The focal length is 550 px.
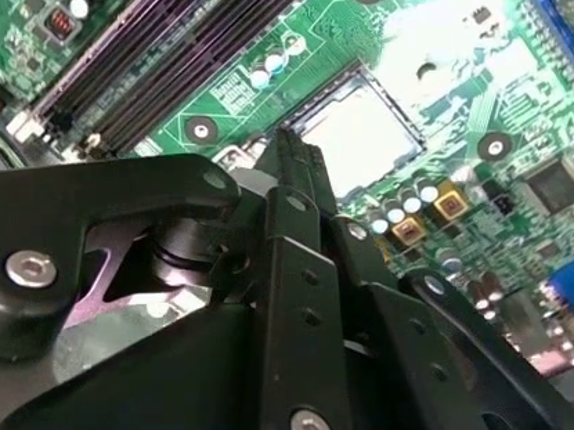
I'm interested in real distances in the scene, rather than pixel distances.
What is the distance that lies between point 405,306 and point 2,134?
6.58 inches

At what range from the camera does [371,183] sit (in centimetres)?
20.4

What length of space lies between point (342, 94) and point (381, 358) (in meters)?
0.116

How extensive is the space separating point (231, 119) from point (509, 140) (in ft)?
0.329

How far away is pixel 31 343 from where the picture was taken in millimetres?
69

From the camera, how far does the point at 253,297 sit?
0.298 ft

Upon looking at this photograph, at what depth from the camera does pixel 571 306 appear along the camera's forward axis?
0.739ft

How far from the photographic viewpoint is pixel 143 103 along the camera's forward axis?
7.37 inches

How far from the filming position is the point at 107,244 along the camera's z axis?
9.5 centimetres

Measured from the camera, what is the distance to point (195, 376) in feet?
0.235

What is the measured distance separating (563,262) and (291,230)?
0.169 meters

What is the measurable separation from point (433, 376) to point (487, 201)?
0.473 ft

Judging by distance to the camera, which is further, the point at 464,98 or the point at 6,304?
the point at 464,98

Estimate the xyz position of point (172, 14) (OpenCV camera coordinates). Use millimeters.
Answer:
(-36, -63, 169)

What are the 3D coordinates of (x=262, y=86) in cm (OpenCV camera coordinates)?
(-0.8, -4.3, 18.2)

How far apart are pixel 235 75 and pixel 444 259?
112mm

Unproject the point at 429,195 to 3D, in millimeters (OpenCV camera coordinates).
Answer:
(52, -7, 205)

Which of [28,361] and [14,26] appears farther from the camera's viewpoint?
[14,26]

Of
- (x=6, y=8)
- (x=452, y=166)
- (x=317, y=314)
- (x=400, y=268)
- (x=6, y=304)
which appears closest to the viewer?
(x=6, y=304)

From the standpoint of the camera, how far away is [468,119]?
0.196 m

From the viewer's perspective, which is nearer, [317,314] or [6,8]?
[317,314]

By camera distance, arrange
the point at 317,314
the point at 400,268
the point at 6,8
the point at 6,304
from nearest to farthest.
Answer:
the point at 6,304
the point at 317,314
the point at 6,8
the point at 400,268

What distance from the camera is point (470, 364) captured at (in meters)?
0.110
